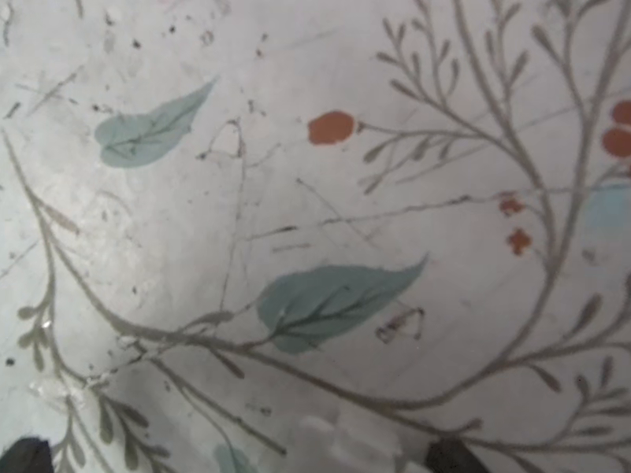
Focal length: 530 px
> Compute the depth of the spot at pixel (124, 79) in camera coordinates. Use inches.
3.7 in
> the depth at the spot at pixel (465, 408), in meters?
0.104 m
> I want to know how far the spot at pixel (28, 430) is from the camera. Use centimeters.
11.2 cm
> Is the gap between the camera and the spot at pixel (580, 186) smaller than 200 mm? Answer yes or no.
yes
